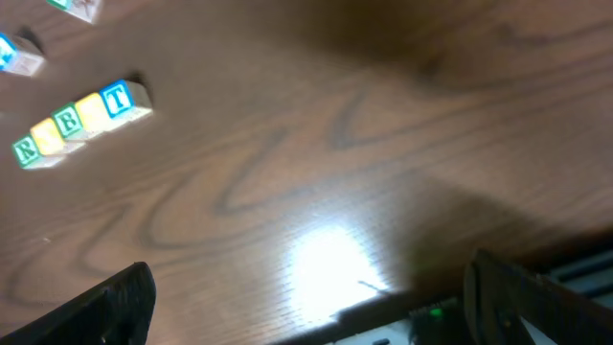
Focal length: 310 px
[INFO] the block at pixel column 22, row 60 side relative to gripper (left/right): left
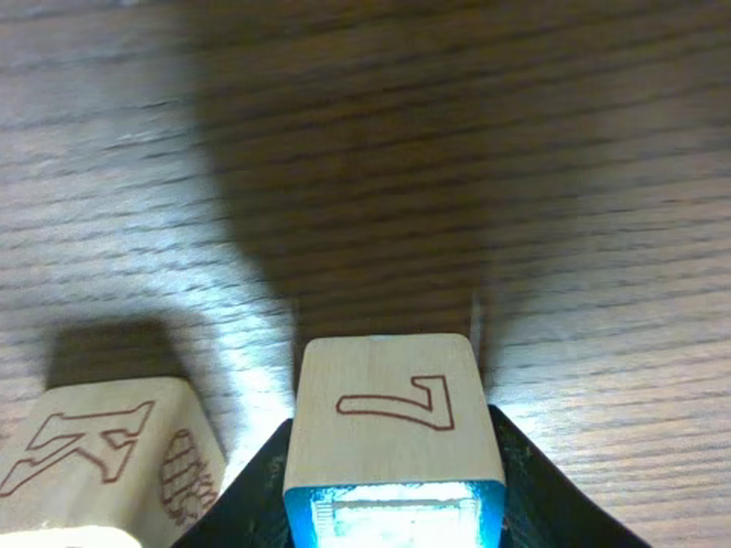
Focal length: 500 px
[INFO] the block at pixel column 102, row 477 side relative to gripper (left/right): left
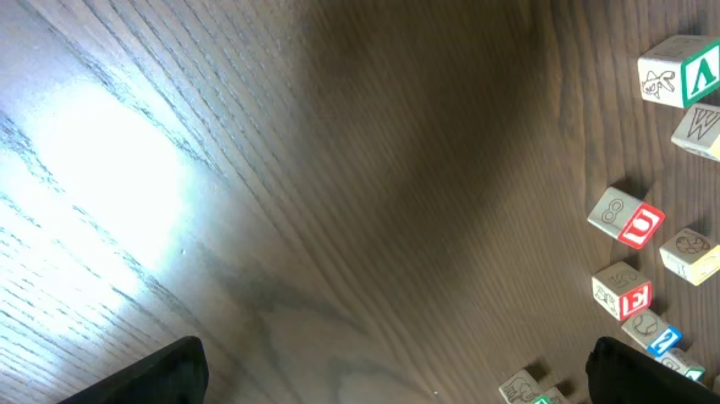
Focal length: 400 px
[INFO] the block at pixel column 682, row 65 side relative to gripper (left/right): right
